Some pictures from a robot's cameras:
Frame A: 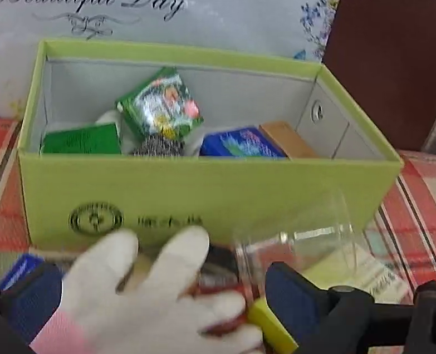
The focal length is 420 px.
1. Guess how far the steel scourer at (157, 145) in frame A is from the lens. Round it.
About 0.35 m.
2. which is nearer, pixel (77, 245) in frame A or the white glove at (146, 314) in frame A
The white glove at (146, 314) in frame A sits closer.
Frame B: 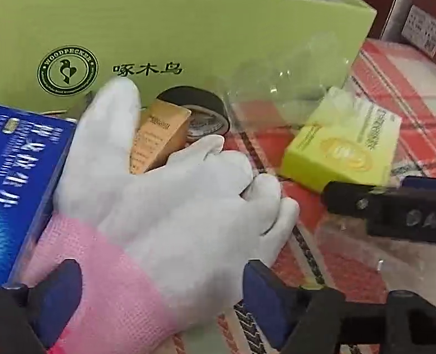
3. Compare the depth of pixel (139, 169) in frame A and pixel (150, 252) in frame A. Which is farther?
Pixel (150, 252) in frame A lies farther out.
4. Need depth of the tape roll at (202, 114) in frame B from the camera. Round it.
The depth is 0.24 m.
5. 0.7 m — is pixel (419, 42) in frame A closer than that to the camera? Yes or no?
yes
